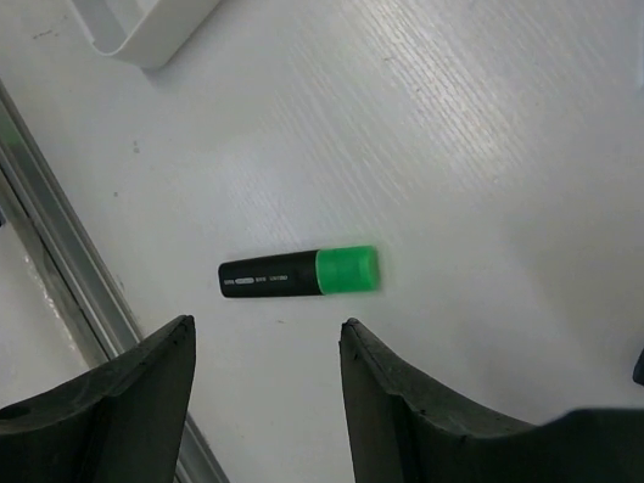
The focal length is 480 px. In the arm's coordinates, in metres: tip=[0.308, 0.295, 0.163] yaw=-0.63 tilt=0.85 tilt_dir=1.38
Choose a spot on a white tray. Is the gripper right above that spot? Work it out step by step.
White tray: at (116, 15)
Going straight down, the gripper lands at: (380, 274)
Offset right in the picture ≈ -0.191 m
Offset up in the picture ≈ 0.172 m
Picture right, in the arm's axes = (cos(yaw), sin(yaw)) = (cos(-0.63), sin(-0.63)) = (0.808, -0.589)
Picture up, in the arm's axes = (-sin(yaw), cos(yaw)) = (0.589, 0.808)
Move = offset right · picture right + offset up · picture up = -0.191 · (0.808, -0.589) + 0.172 · (0.589, 0.808) = (-0.053, 0.251) m
Goal = tip + move = (0.308, 0.295) + (-0.053, 0.251) = (0.255, 0.546) m
Length of the move = √((-0.053)² + 0.251²) = 0.257 m
Lined up (within 0.02 m)? 0.257 ≥ 0.02, so no
